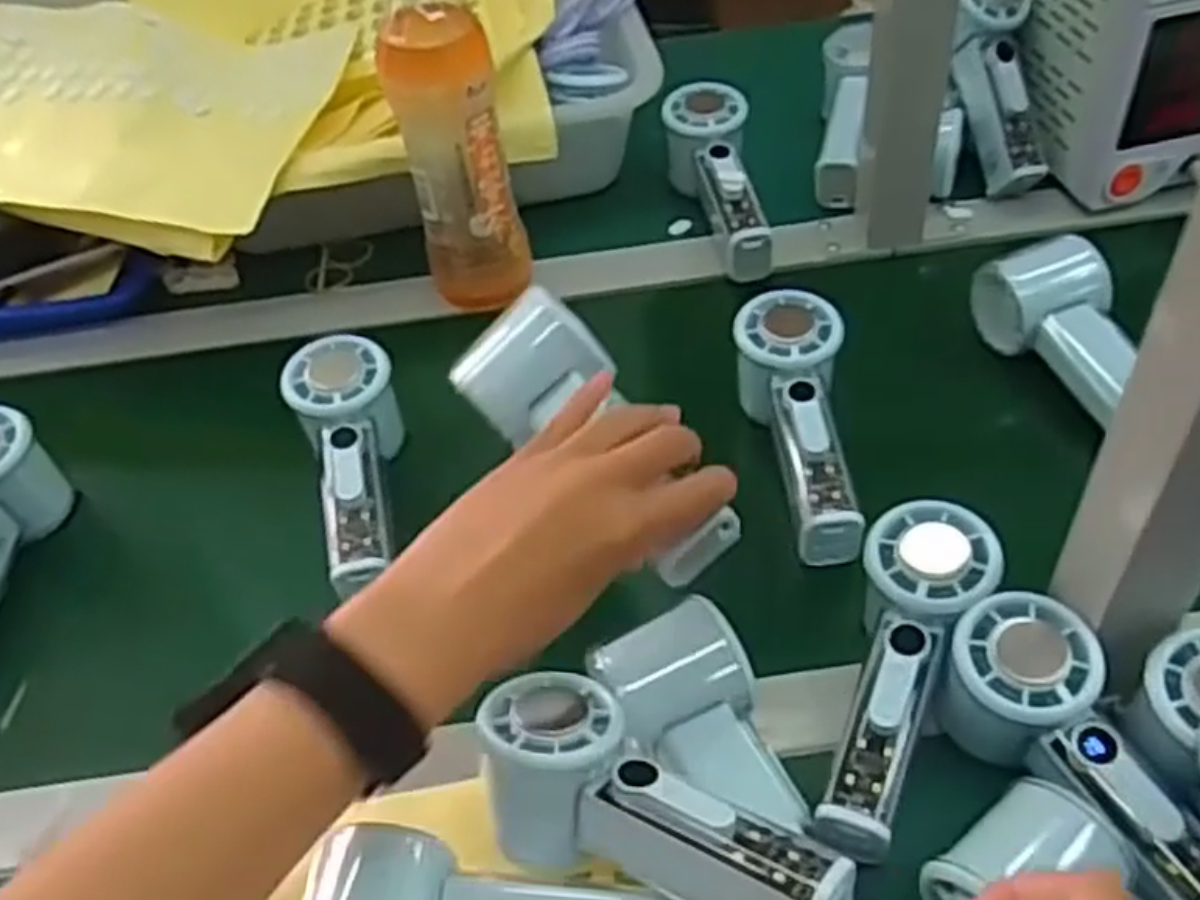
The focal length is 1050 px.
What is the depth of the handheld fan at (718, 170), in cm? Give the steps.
Endpoints: (701, 81), (738, 283)
True span: about 13.9 cm
Span in pixels = sqrt((738 - 701)^2 + (283 - 81)^2) = 205 px
Distance from the camera = focal length * true span / span in pixels = 1050 * 13.9 / 205 = 71.2 cm
